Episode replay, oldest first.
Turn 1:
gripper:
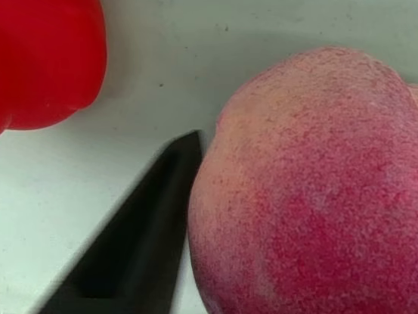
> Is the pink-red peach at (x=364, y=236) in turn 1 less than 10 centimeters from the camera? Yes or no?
Yes.
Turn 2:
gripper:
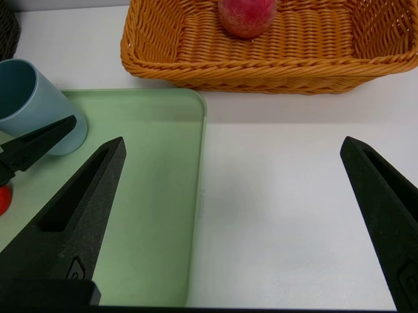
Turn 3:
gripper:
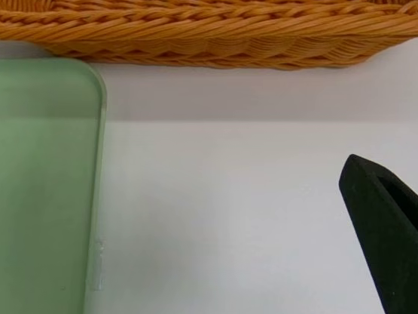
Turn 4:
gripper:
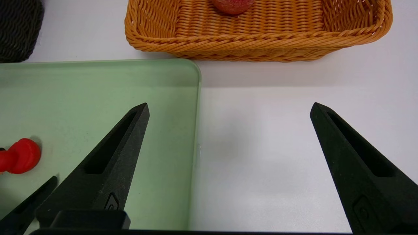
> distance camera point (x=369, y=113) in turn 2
33.1 centimeters.
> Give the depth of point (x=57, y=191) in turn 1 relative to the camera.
15.9 centimeters.
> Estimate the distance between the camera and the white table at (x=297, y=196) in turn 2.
30.6 centimeters.
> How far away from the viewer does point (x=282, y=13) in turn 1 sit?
11.9 centimeters.
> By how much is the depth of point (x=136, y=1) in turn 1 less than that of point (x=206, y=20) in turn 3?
13.9 centimeters.
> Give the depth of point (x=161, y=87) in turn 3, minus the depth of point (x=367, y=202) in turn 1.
28.8 centimeters.
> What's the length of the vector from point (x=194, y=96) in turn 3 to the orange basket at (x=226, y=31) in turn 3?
8.7 centimeters.
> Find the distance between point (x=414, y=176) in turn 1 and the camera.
6.3 centimeters.
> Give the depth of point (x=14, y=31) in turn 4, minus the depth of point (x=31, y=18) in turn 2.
-12.1 centimeters.
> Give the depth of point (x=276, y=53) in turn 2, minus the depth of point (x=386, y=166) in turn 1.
29.9 centimeters.
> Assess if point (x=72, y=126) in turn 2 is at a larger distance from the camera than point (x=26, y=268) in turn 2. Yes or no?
Yes.
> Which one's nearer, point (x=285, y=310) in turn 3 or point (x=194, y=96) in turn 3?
Point (x=285, y=310) in turn 3.
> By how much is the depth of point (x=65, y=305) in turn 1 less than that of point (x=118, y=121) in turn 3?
26.1 centimeters.
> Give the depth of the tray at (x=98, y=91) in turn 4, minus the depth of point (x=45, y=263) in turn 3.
4.4 centimeters.
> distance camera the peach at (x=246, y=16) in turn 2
32.4 centimeters.
